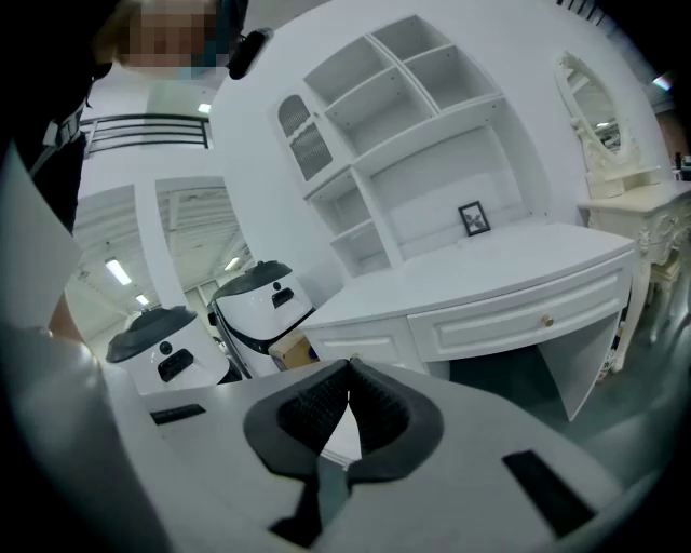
**How much farther into the scene does pixel [216, 200] lie than pixel [438, 352]? Report lengths in meters. Roughly is fine.**
1.86

**What's the z-distance of pixel [332, 167] from the camera? Report lengths in meters. Roughly is fine.**
0.70

**From where this photo was taken, how far away is pixel [278, 138]? Report lengths in meters. Roughly is fine.**
0.76

**Distance from camera to pixel [357, 218]: does it exceed 0.5 m? Return a boolean.**
True

**Estimate, in the real 3D scene, the distance from pixel [438, 352] to pixel [278, 138]. Report lengths in meters. Roughly is fine.**
1.29

**0.4 m: is pixel [373, 170] farther than that from the camera? Return a boolean.**
True

**Depth estimate for pixel [394, 270], please. Report lengths in meters. Roughly is fine.**
0.80

**Distance of pixel [216, 200] relative to pixel [357, 218]? Report lengths in meters. Roughly is fine.**
2.86

